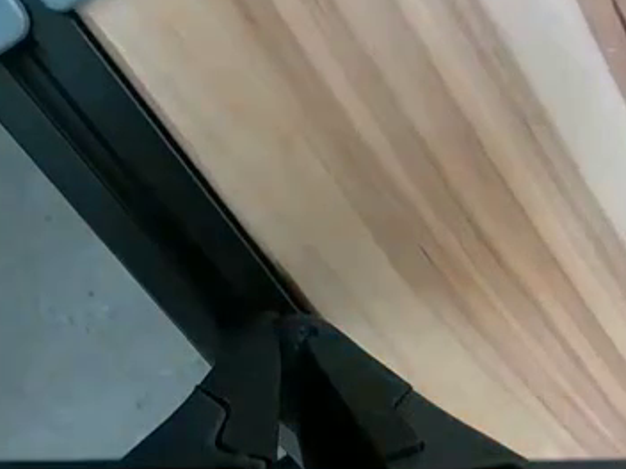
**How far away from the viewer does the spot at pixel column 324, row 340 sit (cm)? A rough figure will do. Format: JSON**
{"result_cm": 9}

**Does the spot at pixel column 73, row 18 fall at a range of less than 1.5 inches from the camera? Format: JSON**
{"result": false}

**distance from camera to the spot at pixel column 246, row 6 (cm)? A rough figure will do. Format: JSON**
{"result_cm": 9}

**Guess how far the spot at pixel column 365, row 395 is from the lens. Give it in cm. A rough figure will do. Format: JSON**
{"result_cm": 7}

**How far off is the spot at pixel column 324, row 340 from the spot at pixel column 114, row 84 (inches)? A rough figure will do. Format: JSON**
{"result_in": 2}

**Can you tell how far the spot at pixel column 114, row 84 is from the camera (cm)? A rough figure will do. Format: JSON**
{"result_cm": 9}

